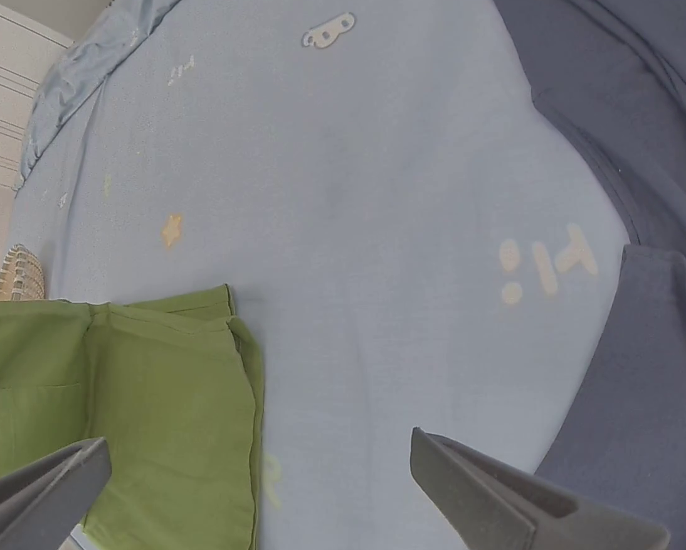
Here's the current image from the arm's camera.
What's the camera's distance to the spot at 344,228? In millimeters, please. 211 mm
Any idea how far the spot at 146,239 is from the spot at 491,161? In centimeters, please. 32.7 cm
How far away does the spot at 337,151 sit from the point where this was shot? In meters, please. 0.226 m
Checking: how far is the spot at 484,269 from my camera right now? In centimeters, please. 17.2 cm
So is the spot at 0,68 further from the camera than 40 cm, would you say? Yes
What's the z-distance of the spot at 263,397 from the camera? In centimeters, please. 21.0 cm
